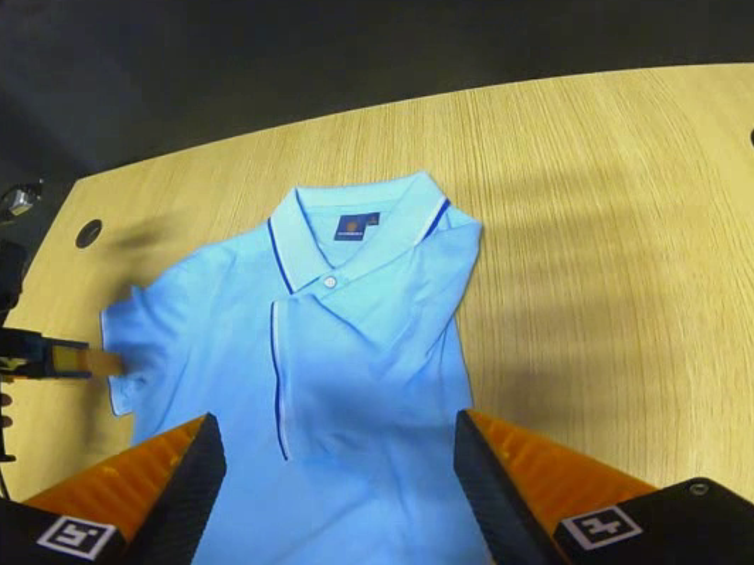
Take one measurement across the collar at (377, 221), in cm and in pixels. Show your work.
Physical size: about 16.7 cm
Opposite edges: (274, 244), (447, 206)
Size in the image = sqrt((447 - 274)^2 + (244 - 206)^2) = 177 px
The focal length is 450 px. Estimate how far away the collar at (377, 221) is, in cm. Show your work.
Depth = focal length * physical size / size in the image = 450 * 16.7 / 177 = 42.5 cm
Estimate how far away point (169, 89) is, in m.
0.497
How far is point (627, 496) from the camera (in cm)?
7.2
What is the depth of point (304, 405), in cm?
31.7
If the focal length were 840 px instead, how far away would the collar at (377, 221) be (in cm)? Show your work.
Depth = focal length * physical size / size in the image = 840 * 16.7 / 177 = 79.3 cm
